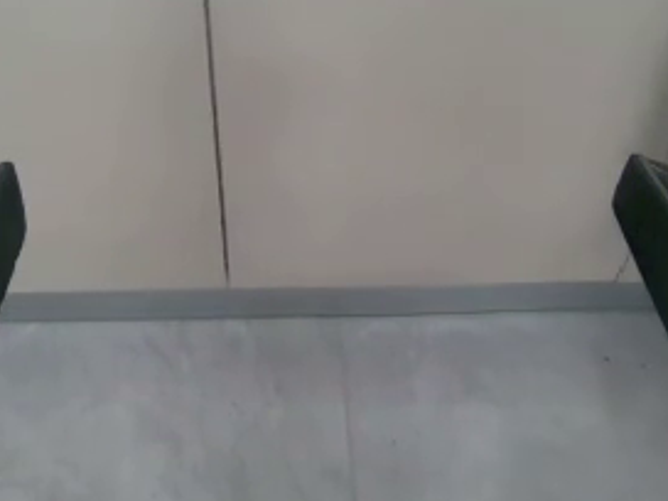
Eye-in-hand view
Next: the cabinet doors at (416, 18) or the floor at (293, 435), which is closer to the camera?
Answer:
The cabinet doors.
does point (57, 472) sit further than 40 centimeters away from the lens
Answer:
Yes.
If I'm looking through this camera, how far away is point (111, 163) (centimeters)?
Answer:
Approx. 71.5 centimeters.
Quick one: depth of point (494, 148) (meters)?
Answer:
Approx. 0.746 meters.
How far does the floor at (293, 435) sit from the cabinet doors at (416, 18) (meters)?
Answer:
Approx. 0.468 meters.
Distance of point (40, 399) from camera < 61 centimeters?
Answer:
No.
